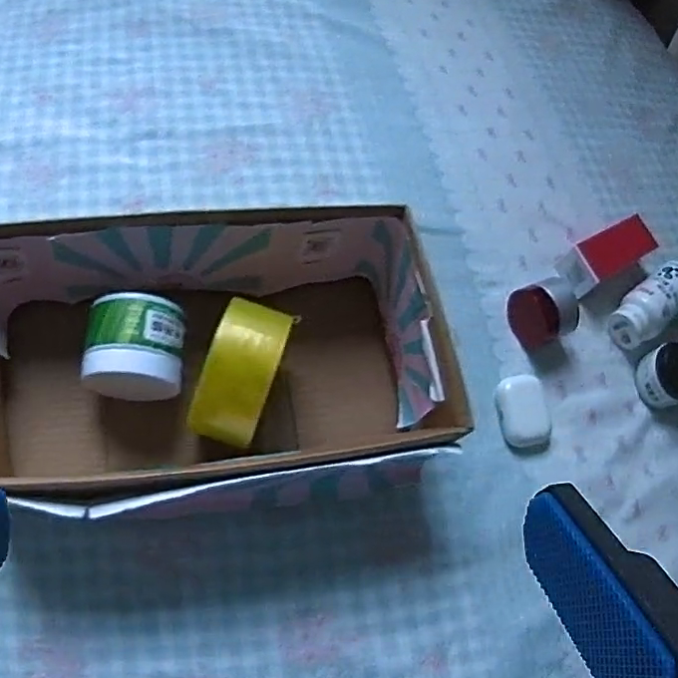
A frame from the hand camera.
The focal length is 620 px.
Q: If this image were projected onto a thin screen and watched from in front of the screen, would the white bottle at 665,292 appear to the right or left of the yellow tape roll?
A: Right.
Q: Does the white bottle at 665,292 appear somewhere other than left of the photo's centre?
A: Yes.
